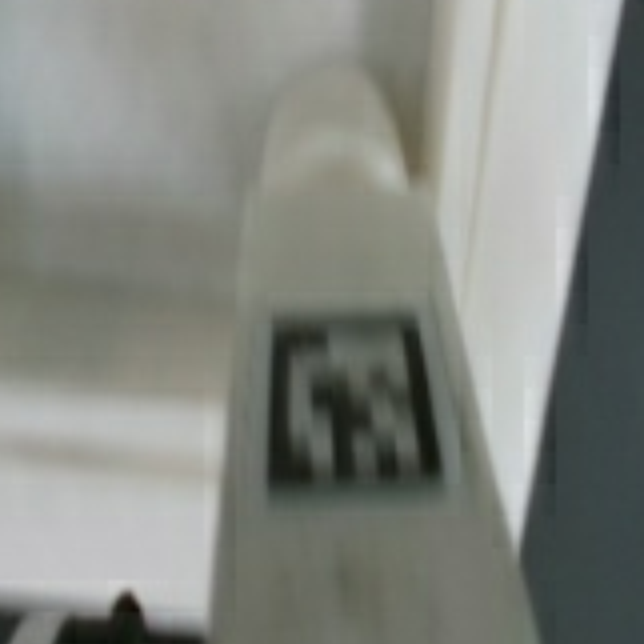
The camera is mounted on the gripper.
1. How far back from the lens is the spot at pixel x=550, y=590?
18.1 cm
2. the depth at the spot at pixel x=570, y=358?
16.2 cm
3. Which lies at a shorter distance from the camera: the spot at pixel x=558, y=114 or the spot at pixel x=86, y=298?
the spot at pixel x=558, y=114
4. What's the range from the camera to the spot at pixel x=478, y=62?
11.3 cm
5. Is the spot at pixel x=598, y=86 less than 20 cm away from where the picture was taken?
yes
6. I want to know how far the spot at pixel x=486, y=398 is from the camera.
13.1 cm
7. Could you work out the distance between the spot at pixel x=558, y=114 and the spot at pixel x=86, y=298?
10.7 cm
